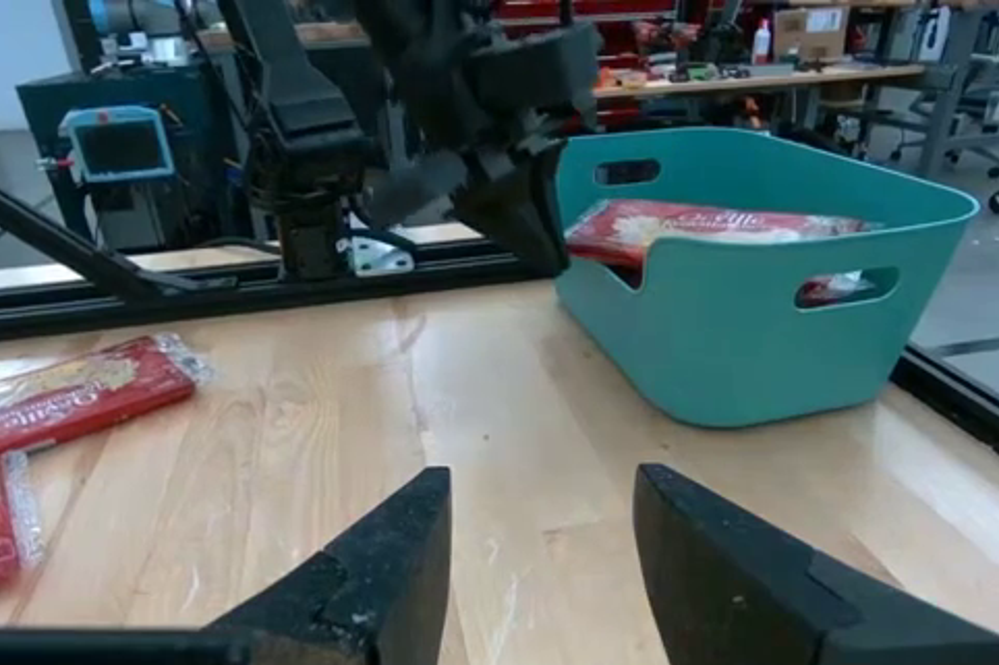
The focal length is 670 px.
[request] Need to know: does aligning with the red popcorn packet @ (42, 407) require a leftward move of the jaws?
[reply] Yep.
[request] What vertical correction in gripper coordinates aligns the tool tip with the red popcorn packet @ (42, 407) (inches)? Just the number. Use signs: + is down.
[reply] 4.2
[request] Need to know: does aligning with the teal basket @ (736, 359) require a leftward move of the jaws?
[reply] Nope.
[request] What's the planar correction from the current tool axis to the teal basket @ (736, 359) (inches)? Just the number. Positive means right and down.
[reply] [5.0, 2.4]
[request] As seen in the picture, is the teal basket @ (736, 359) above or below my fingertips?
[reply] Above.
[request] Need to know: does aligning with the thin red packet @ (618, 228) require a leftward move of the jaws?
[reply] Nope.
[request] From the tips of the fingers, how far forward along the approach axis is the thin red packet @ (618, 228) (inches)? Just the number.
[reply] 14.1
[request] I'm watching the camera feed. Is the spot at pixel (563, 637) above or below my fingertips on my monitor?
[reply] Below.
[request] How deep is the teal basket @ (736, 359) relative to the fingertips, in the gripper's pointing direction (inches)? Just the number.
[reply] 9.4
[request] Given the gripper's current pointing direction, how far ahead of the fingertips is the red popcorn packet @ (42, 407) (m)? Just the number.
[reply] 0.282
